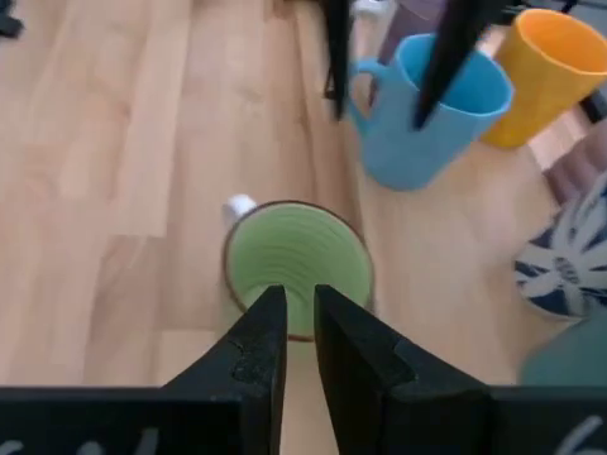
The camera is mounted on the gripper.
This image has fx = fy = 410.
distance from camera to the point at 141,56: 0.44 m
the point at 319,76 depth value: 0.50 m
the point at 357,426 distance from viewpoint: 0.07 m
